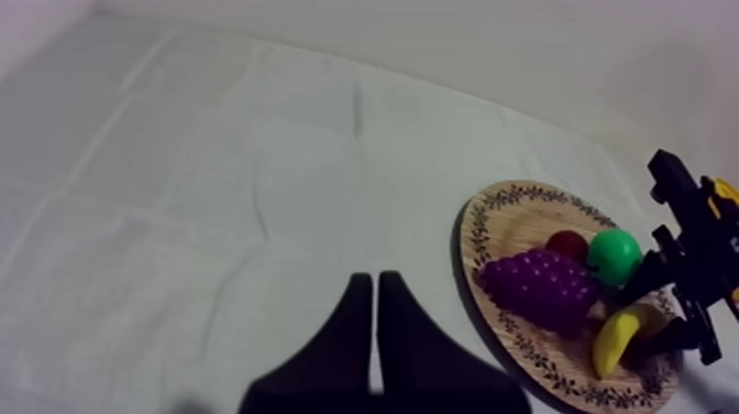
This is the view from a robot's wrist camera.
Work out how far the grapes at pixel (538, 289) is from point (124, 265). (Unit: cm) 33.8 cm
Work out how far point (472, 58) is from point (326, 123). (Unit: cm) 28.8 cm
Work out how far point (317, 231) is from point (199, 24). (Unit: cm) 43.9 cm
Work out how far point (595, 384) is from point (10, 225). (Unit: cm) 54.6 cm
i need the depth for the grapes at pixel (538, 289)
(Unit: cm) 32.8 cm
